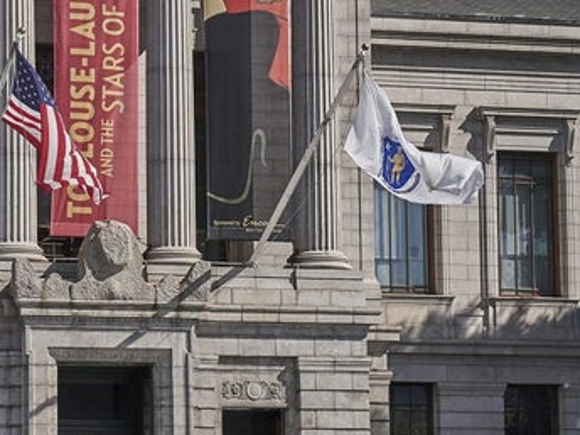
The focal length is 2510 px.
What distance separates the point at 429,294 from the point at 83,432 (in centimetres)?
1189

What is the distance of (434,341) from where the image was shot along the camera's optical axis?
189 feet

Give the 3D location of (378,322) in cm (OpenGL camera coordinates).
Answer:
(185, -221, -5305)

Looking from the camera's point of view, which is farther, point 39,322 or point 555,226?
point 555,226

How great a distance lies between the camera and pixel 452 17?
58.2 m

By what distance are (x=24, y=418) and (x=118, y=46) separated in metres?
7.72

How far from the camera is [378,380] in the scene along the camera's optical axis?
179ft

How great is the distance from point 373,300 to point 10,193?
8.41 metres

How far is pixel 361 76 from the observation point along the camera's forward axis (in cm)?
4671

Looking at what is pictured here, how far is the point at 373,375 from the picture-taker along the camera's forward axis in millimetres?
54492

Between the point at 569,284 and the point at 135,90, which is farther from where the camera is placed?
the point at 569,284

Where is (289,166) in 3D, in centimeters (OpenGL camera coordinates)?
(-2, 104, -5086)

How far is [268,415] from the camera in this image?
163 ft

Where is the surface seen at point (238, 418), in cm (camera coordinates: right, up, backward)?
(-102, -398, -4975)

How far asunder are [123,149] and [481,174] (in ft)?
25.0

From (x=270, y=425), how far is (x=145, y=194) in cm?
519

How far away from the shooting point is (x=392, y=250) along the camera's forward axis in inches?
2299

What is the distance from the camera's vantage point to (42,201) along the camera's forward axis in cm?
5109

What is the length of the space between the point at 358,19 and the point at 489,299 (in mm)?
7736

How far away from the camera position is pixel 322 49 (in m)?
50.6

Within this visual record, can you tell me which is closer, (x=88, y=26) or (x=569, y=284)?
(x=88, y=26)
